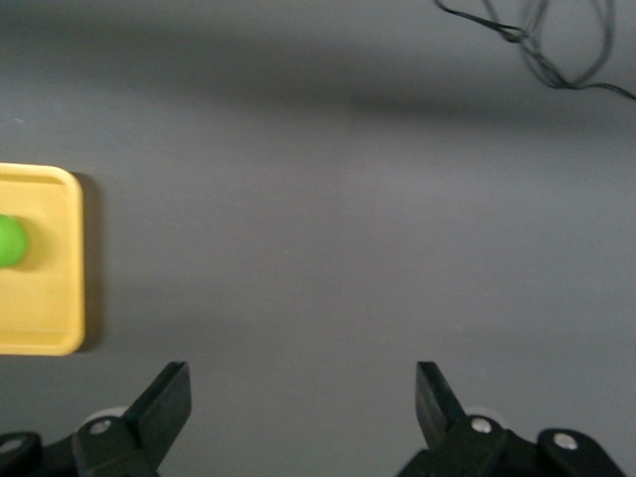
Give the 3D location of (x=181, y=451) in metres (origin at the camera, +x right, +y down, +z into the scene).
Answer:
(-0.219, 0.333, 0.599)

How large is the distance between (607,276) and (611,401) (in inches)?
8.55

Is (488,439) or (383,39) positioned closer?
(488,439)

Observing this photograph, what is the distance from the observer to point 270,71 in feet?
1.772

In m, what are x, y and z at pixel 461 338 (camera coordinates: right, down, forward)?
(0.224, 0.156, 0.609)

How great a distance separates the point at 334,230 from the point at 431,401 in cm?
45.4

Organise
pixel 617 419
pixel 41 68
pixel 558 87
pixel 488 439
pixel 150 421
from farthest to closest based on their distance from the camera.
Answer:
pixel 617 419
pixel 558 87
pixel 41 68
pixel 150 421
pixel 488 439

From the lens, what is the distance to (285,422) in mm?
606

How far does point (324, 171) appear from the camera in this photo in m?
0.562

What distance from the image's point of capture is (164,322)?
573 mm

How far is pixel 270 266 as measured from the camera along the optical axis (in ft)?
1.883

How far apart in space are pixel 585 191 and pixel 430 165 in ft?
0.831

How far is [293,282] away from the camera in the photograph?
579 millimetres

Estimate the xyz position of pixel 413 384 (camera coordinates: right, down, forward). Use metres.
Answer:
(0.149, 0.231, 0.613)

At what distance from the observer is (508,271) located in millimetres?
601

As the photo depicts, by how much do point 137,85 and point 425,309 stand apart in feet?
1.748

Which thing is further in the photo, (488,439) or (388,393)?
(388,393)

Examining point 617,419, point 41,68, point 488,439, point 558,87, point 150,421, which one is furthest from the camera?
point 617,419

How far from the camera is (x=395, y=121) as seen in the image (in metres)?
0.561

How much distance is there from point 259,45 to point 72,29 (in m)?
0.253

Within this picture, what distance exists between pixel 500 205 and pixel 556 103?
0.172m

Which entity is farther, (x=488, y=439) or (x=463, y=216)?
(x=463, y=216)

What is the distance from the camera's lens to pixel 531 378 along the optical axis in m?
0.627
